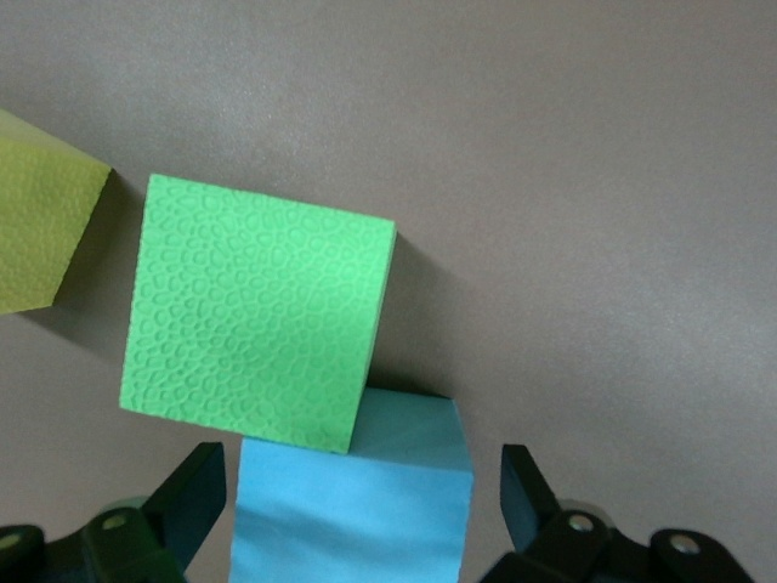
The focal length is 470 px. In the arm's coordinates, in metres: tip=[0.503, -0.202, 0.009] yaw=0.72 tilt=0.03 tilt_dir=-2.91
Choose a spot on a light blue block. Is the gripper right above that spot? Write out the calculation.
Light blue block: pixel (352, 503)
Where the gripper would land: (362, 474)
Error right in the picture ≈ 0.002 m
Error up in the picture ≈ 0.011 m, ignoring height (the point only appears below the landing spot because of the viewpoint)
Picture right, in the arm's axes = (cos(yaw), sin(yaw)) = (cos(0.72), sin(0.72)) = (0.752, 0.659)
Picture up, in the arm's axes = (-sin(yaw), cos(yaw)) = (-0.659, 0.752)
Move = error right · picture right + error up · picture up = 0.002 · (0.752, 0.659) + 0.011 · (-0.659, 0.752) = (-0.006, 0.010) m
New position = tip + move = (0.503, -0.202) + (-0.006, 0.010) = (0.497, -0.192) m
Length of the move = √((-0.006)² + 0.010²) = 0.012 m
Lined up (within 0.02 m)? 0.012 < 0.02, so yes
